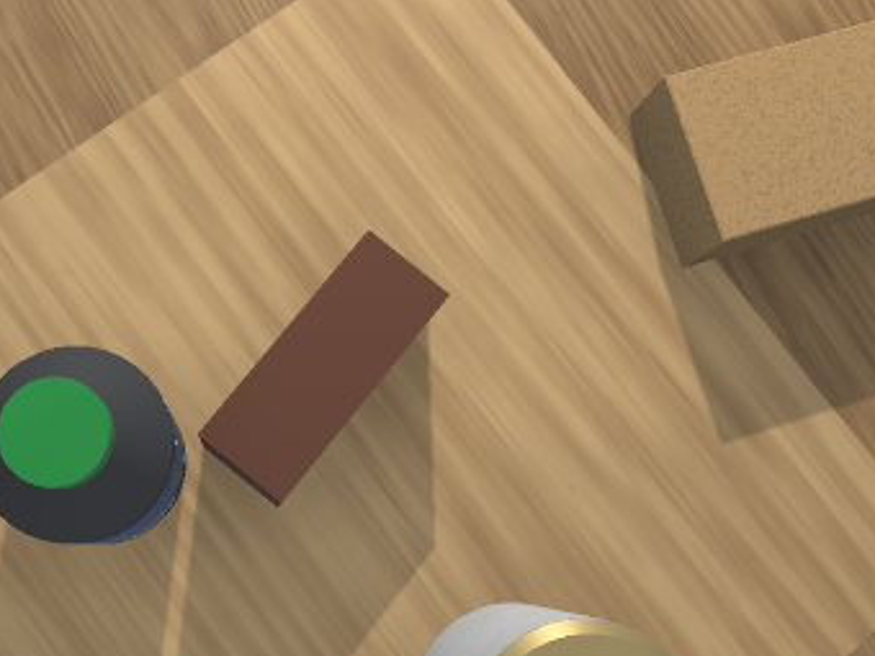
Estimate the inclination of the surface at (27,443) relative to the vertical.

~90°

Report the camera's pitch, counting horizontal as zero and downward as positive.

~77°

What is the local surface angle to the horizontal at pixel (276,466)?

~0°

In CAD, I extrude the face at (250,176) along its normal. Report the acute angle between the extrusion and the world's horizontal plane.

~90°

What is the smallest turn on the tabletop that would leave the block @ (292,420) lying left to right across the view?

~52°

